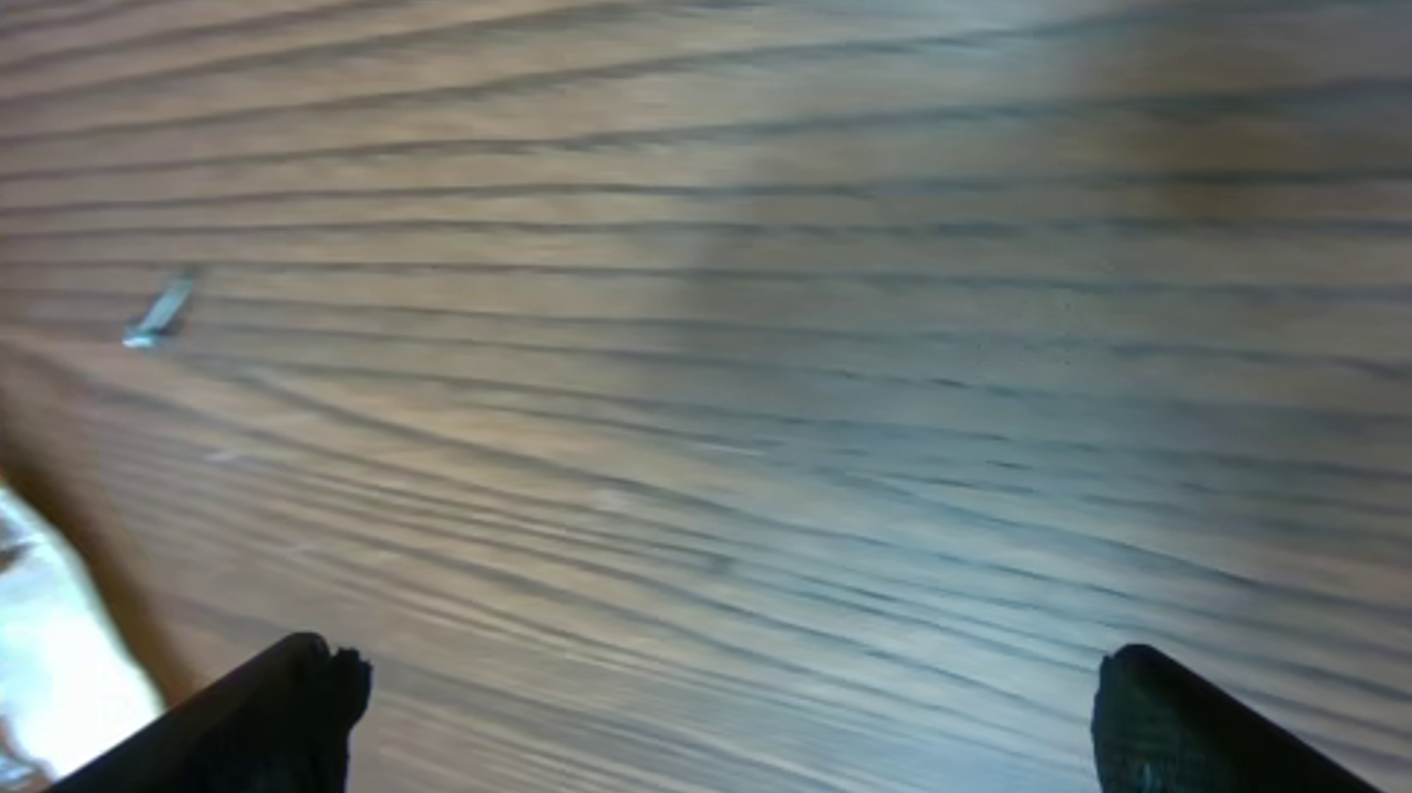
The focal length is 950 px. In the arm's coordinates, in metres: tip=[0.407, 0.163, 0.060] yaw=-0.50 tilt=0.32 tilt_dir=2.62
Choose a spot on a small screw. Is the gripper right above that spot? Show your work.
Small screw: pixel (153, 327)
Going straight down, the gripper lands at: (878, 401)
Offset right in the picture ≈ -0.159 m
Offset up in the picture ≈ -0.011 m (measured in the arm's xy plane; from this camera angle, the point appears above the landing spot)
Picture right, in the arm's axes = (cos(yaw), sin(yaw)) = (cos(-0.50), sin(-0.50)) = (0.878, -0.479)
Picture up, in the arm's axes = (-sin(yaw), cos(yaw)) = (0.479, 0.878)
Move = offset right × picture right + offset up × picture up = -0.159 × (0.878, -0.479) + (-0.011) × (0.479, 0.878) = (-0.145, 0.067) m
Target = tip + move = (0.407, 0.163) + (-0.145, 0.067) = (0.262, 0.230) m
Length of the move = √((-0.145)² + 0.067²) = 0.160 m
Lined up (within 0.02 m)? 0.160 ≥ 0.02, so no
